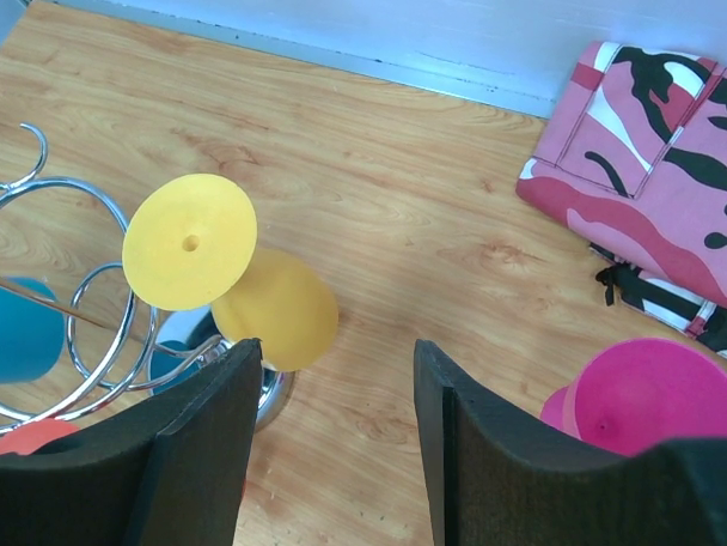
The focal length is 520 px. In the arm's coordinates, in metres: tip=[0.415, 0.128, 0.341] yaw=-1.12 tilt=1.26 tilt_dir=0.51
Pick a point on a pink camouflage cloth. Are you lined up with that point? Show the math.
Pink camouflage cloth: pixel (697, 167)
Going straight down, the gripper lands at: (415, 445)
Gap right in the image ≈ 0.230 m
Gap up in the image ≈ 0.192 m
Image right, in the arm's axes = (cos(yaw), sin(yaw)) = (cos(-1.12), sin(-1.12)) = (0.436, -0.900)
Image up, in the arm's axes = (-sin(yaw), cos(yaw)) = (0.900, 0.436)
Move = gap right * image right + gap up * image up = 0.230 * (0.436, -0.900) + 0.192 * (0.900, 0.436) = (0.273, -0.123) m
Goal = tip + move = (0.415, 0.128) + (0.273, -0.123) = (0.688, 0.005) m
Distance to move = sqrt(0.273^2 + (-0.123)^2) = 0.299 m
Lined up (within 0.02 m)? 0.299 >= 0.02, so no
